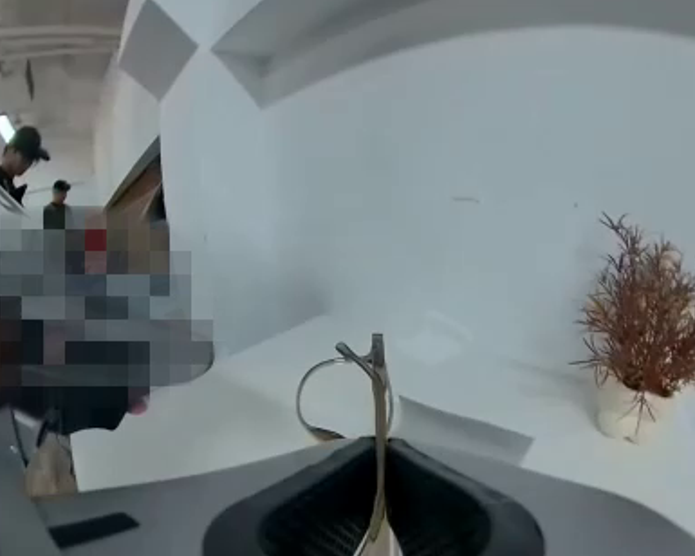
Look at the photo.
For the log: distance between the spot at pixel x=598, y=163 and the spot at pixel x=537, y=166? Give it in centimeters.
9 cm
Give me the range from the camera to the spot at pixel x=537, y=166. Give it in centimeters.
34 cm
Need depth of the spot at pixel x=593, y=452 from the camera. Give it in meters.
0.21 m
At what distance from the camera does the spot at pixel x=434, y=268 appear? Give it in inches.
19 in
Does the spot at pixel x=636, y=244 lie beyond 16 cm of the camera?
yes
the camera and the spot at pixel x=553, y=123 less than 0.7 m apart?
yes
